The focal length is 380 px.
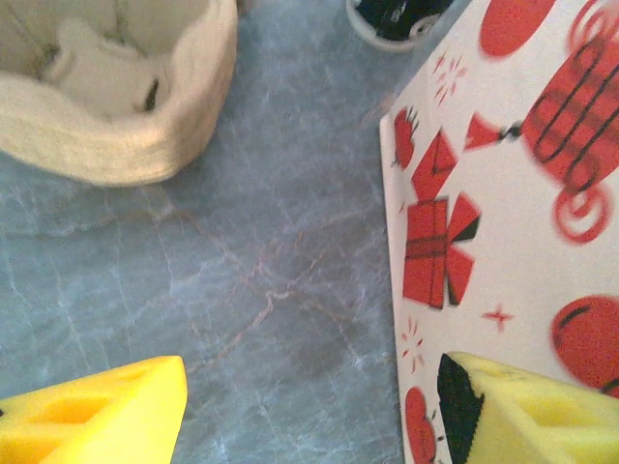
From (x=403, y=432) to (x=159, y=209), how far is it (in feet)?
0.518

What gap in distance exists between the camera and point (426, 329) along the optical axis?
16.4 cm

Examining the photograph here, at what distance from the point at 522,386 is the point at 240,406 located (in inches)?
4.96

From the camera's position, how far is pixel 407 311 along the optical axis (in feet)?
0.598

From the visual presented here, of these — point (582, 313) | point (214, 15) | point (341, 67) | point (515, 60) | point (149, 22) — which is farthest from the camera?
point (341, 67)

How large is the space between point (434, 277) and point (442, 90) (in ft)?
0.272

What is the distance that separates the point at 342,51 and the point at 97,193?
180mm

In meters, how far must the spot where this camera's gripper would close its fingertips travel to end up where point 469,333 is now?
0.070

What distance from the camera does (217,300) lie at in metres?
0.178

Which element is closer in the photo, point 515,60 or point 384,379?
point 515,60

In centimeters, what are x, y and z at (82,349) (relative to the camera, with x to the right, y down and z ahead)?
(-9.3, 4.9, 15.7)

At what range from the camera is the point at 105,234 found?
0.176 meters

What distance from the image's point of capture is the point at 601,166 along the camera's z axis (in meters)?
0.091

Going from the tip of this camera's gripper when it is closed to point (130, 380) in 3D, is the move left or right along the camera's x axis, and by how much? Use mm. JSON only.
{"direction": "left", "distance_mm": 37}

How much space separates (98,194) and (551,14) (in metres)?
0.191

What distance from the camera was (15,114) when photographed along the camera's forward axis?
116mm

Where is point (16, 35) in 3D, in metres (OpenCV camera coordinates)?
(-0.113, -0.078, 0.149)

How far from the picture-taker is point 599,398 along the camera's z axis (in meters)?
0.066

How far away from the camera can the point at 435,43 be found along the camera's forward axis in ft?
0.935

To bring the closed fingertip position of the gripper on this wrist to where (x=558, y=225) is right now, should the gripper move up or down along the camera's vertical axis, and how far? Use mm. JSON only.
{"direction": "up", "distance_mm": 37}

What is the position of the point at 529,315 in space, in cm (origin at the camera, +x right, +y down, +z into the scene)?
(6.4, 2.4, 10.8)

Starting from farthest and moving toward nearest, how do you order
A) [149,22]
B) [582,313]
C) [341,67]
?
[341,67] > [149,22] > [582,313]

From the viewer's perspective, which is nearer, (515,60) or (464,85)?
(515,60)

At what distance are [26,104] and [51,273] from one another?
0.077 metres

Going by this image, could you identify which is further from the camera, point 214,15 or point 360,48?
point 360,48

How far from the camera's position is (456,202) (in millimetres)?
147

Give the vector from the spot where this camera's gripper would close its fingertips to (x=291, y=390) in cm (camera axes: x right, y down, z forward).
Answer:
(-0.7, 3.7, 8.0)
